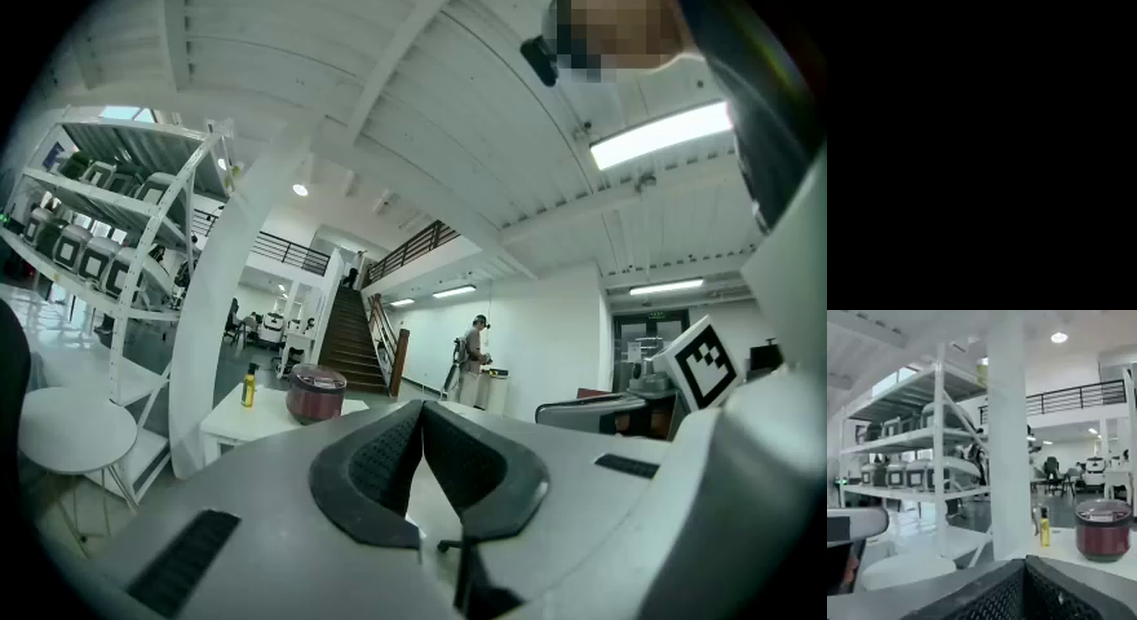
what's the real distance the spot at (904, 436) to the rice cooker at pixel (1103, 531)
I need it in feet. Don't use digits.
Five feet
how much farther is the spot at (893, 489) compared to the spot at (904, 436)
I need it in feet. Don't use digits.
One foot
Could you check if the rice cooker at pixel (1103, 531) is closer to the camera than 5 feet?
Yes
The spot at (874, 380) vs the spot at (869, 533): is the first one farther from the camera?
Yes
